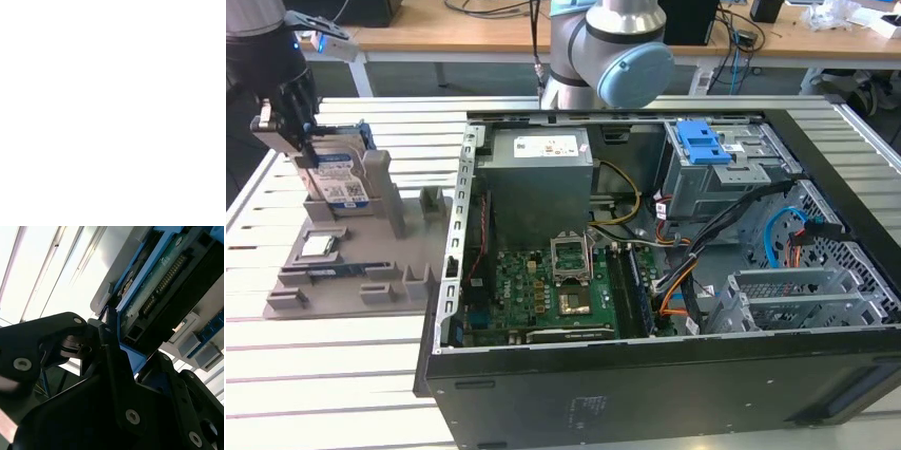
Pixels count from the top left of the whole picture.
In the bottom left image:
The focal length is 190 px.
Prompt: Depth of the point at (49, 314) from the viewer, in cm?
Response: It's about 27.7 cm away.

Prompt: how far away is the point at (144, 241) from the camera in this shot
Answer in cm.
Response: I'd say 20.2 cm.

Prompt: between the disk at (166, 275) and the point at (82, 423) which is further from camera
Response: The disk at (166, 275) is further away.

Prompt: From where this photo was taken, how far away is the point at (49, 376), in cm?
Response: I'd say 141.4 cm.

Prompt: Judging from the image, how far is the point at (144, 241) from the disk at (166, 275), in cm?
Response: Approximately 11.8 cm.

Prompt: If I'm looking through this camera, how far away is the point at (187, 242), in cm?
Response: I'd say 10.0 cm.

